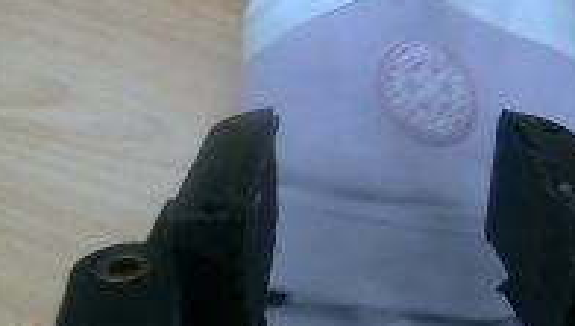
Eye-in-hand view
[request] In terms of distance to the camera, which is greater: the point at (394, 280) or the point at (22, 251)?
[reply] The point at (22, 251), it's more distant.
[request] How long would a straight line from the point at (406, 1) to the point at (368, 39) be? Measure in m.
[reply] Around 0.018 meters, point to point.
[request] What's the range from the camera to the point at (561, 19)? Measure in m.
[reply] I'd estimate 0.190 meters.
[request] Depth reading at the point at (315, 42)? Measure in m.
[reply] 0.181 meters from the camera.
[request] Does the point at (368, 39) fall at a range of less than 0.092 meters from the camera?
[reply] no
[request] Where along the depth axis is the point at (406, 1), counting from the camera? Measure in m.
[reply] It's about 0.185 meters away.
